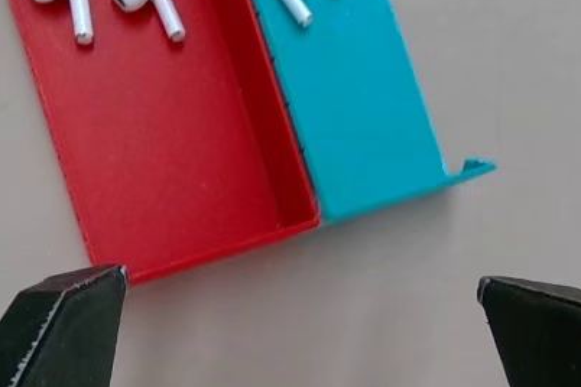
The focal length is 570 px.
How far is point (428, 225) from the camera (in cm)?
22.6
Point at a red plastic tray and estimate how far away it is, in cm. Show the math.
Position in the image: (177, 143)
Endpoints: (42, 102), (260, 34)
Size in the image = √((260 − 42)² + (102 − 34)²) = 228 px
Actual size ≈ 7.6 cm
Depth = focal length × actual size ÷ size in the image = 570 × 7.6 ÷ 228 = 19.0 cm
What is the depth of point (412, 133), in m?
0.225
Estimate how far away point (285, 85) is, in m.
0.186
